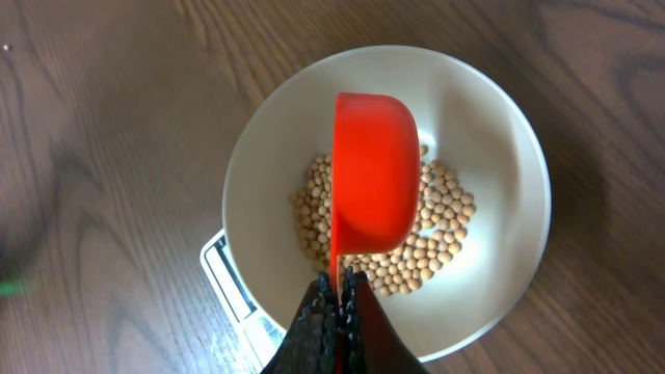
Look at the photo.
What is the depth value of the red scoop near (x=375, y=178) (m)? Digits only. 0.10
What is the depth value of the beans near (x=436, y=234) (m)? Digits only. 0.22
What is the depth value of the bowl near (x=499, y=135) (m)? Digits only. 0.18
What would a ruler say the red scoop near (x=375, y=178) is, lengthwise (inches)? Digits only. 2
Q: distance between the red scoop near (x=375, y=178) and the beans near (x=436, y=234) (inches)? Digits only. 5
